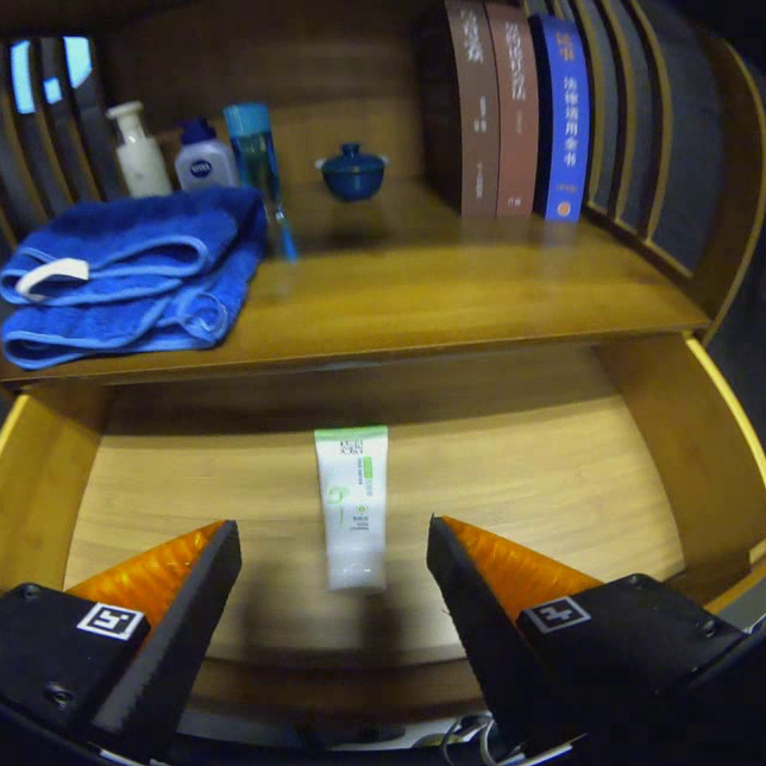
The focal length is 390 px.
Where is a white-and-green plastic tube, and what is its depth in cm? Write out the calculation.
Pixel: (351, 503)
Edge pixels: (321, 509), (386, 507)
Size in pixels = sqrt((386 - 321)^2 + (509 - 507)^2) = 65 px
Real size ≈ 4.3 cm
Distance from the camera = focal length * real size / size in pixels = 390 * 4.3 / 65 = 25.8 cm
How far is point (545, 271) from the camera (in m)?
0.241
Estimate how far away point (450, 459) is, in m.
0.276
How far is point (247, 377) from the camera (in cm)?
35.4
